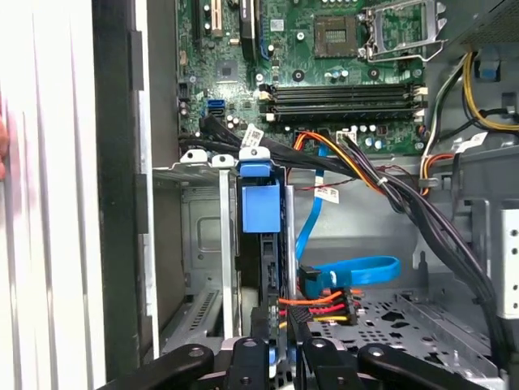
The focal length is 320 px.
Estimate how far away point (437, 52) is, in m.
0.30
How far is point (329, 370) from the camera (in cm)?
9.3
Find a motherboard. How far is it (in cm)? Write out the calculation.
Location: (285, 67)
Edges: (178, 77), (423, 77)
Span in the image = 423 - 178 = 245 px
Real span ~ 24.5 cm
Depth = focal length * real span / span in the image = 320 * 24.5 / 245 = 32.0 cm
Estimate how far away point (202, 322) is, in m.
0.24
